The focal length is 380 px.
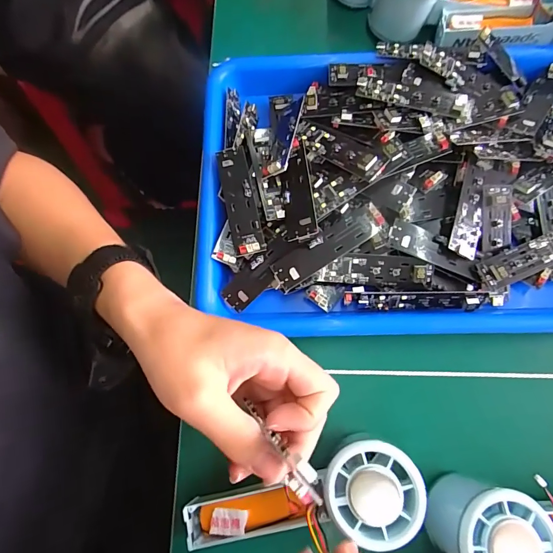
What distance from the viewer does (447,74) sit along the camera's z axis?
314mm

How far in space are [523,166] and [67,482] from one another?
17.00 inches

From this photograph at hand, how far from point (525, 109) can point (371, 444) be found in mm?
297

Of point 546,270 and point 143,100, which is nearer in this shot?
point 546,270

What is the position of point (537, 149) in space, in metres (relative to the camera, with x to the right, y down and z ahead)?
(0.208, -0.102, 0.303)

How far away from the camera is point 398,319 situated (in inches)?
10.94

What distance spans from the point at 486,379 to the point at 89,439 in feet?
1.057

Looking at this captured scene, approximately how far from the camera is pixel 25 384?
0.802ft

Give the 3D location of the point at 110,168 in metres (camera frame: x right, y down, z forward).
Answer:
(-0.369, -0.240, 0.843)

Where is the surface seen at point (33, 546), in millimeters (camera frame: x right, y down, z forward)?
(-155, 172, 242)

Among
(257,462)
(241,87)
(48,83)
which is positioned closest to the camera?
(257,462)

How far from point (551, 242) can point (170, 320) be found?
0.288 metres

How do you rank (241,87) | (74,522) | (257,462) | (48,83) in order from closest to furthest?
(257,462) → (74,522) → (241,87) → (48,83)

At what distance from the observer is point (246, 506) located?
24.8 centimetres

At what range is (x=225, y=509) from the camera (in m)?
0.249

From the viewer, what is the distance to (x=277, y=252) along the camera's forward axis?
296 mm

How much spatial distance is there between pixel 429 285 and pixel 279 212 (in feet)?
0.422

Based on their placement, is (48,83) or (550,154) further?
(48,83)

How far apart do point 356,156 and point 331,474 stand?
0.223 m

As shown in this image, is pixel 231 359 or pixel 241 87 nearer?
pixel 231 359

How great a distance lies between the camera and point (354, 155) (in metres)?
0.292

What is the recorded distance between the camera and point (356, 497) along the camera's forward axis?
0.224 meters

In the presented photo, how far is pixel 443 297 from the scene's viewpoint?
0.281 meters
